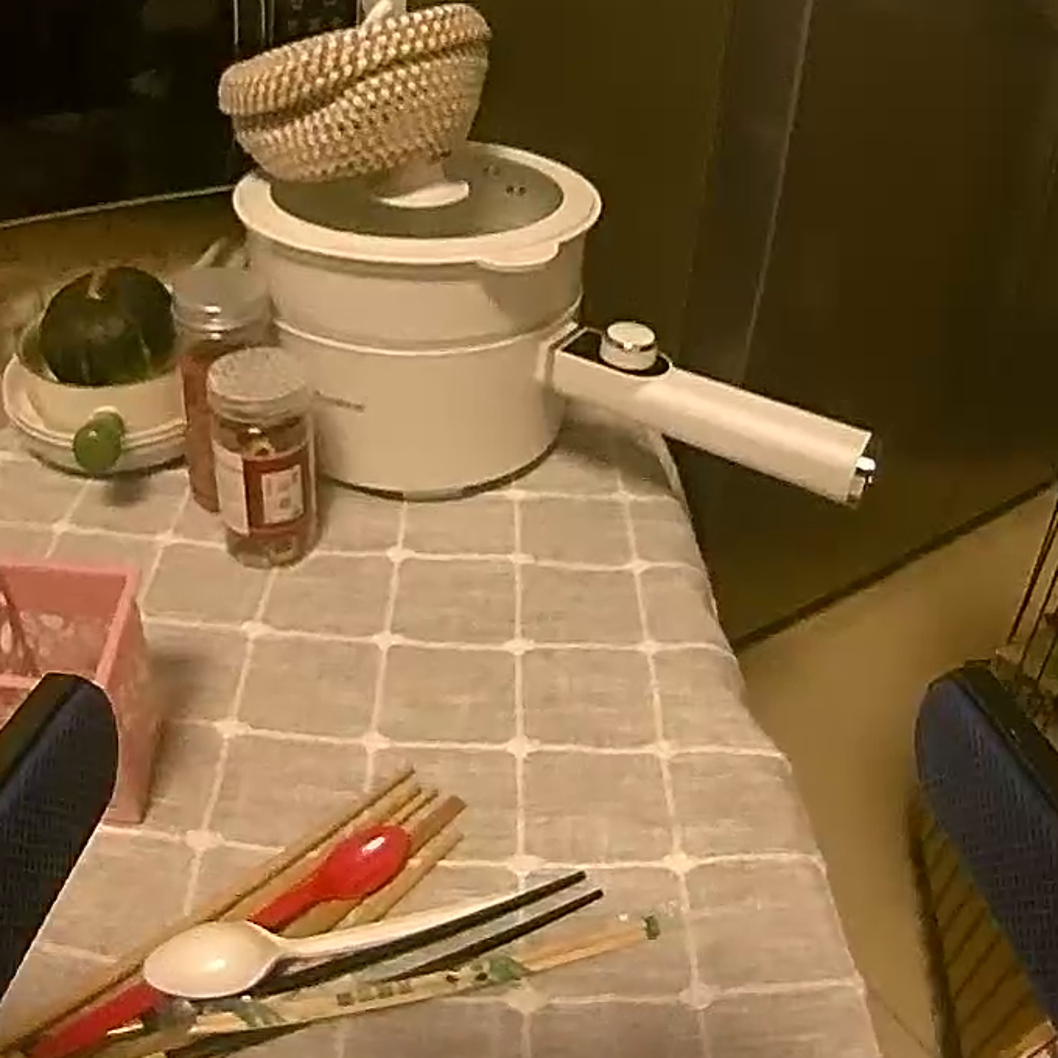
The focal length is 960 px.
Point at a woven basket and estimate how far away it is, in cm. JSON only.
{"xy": [380, 94], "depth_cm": 52.4}
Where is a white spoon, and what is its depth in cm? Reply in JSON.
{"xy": [217, 957], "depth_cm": 31.2}
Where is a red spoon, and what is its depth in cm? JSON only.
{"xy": [363, 865], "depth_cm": 36.9}
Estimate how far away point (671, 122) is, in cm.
71.0
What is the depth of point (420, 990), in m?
0.33
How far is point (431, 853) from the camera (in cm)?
39.1
